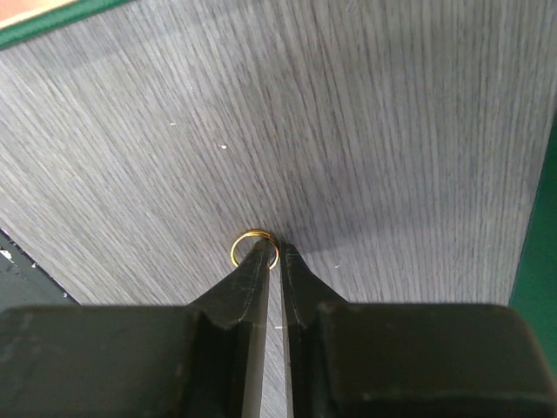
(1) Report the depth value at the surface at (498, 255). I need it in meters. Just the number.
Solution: 0.151
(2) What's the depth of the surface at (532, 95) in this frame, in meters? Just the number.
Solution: 0.108
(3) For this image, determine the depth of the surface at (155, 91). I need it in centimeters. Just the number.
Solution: 10.8
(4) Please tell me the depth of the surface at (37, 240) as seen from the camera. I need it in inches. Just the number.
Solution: 5.8
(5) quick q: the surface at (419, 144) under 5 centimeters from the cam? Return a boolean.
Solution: False
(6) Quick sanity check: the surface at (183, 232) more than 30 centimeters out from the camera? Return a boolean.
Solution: False
